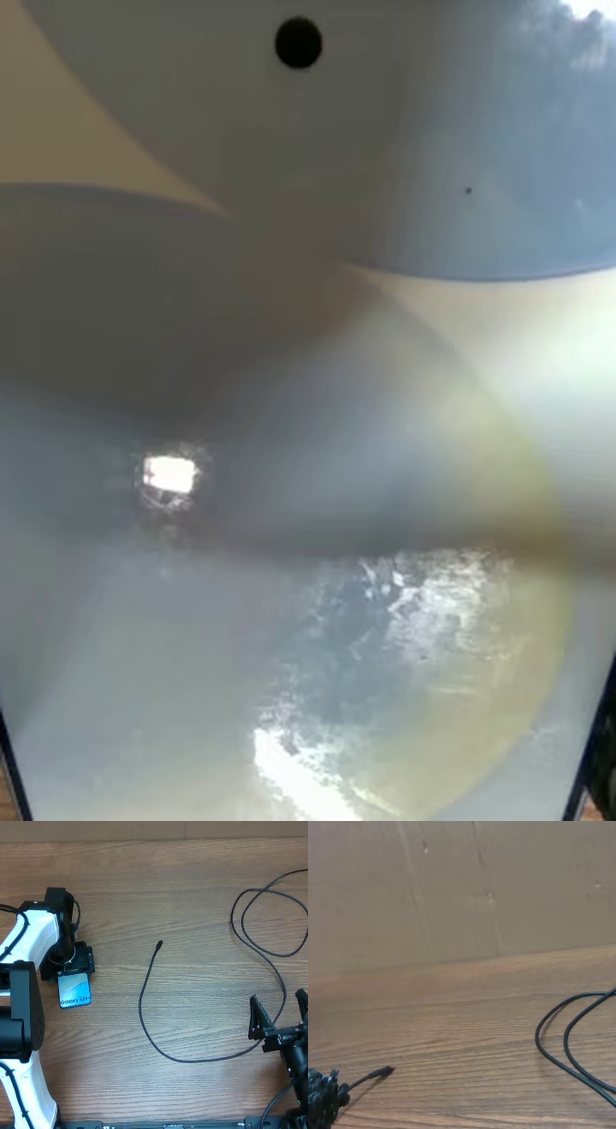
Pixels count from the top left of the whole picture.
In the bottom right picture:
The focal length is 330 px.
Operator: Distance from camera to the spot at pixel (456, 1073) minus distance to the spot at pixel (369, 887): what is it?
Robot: -11.3 inches.
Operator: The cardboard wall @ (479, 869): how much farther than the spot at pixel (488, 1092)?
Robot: 9.6 inches.
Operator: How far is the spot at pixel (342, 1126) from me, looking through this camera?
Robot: 14.1 inches.
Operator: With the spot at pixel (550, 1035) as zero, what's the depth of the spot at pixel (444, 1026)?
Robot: 3.1 inches.
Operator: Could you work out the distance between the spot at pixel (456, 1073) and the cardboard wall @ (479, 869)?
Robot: 14.4 inches.
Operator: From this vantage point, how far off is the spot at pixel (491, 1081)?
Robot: 14.1 inches.
